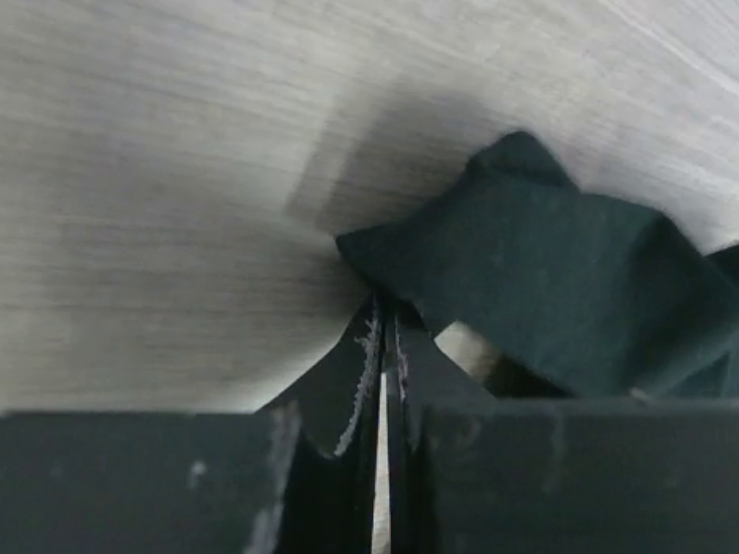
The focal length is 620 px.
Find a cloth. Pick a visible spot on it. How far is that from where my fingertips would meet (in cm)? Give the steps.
Where the fingertips would meet: at (386, 306), depth ≈ 14.9 cm
Cloth: at (586, 288), depth ≈ 17.3 cm
Ahead = object depth - fingertip depth = 17.3 - 14.9 = 2.4 cm
Right of the fingertips ≈ 5.5 cm
Down from the fingertips ≈ -0.2 cm
Total distance = √(ahead² + right² + down²) = √(2.4² + 5.5² + (-0.2)²) = 6.0 cm
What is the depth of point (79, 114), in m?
0.10
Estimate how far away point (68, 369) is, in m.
0.11
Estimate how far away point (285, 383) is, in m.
0.14
